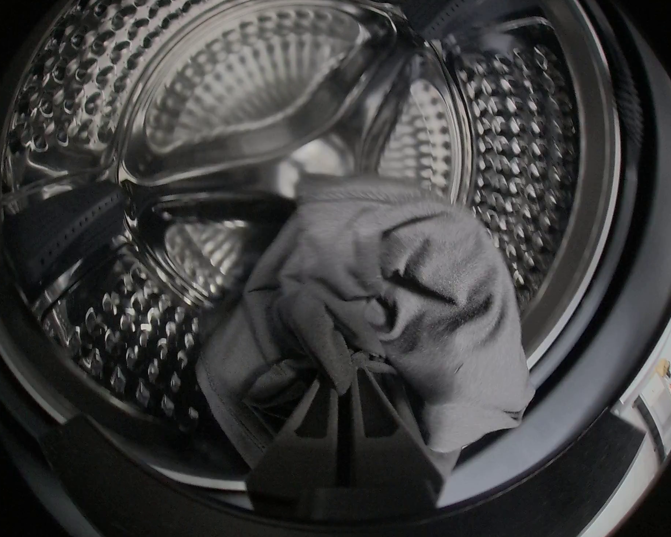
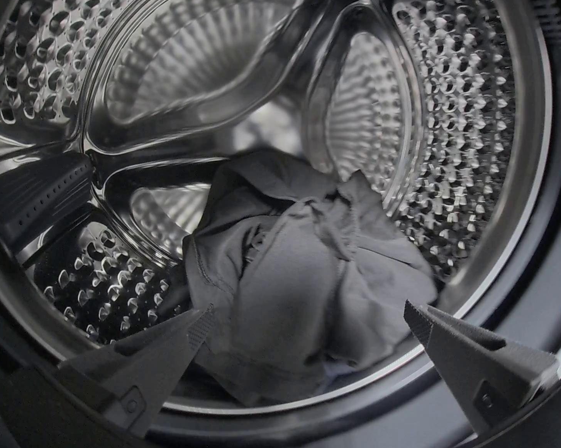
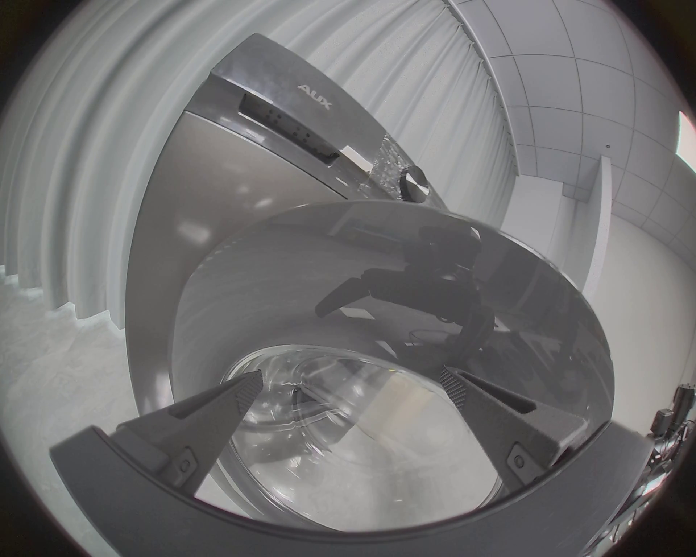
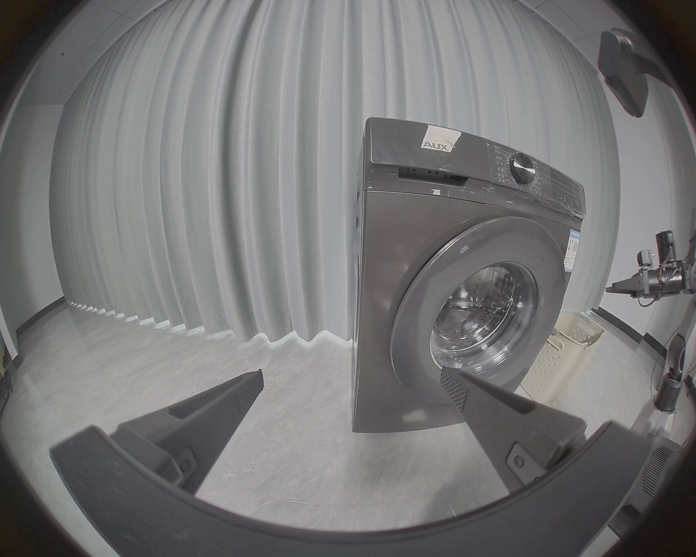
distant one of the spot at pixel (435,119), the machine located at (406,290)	the spot at pixel (435,119)
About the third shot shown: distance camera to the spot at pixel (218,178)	15cm
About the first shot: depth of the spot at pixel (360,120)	16cm
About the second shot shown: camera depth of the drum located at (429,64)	15cm
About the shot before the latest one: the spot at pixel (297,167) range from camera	18cm
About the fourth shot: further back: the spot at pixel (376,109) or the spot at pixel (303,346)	the spot at pixel (303,346)
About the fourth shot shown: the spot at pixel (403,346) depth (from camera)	35cm
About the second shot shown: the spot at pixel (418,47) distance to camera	15cm
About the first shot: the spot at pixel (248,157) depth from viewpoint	16cm
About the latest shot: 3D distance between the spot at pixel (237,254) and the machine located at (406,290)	82cm
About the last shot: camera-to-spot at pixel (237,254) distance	83cm
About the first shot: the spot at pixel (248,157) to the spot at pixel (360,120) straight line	12cm
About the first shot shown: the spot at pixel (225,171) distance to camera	16cm
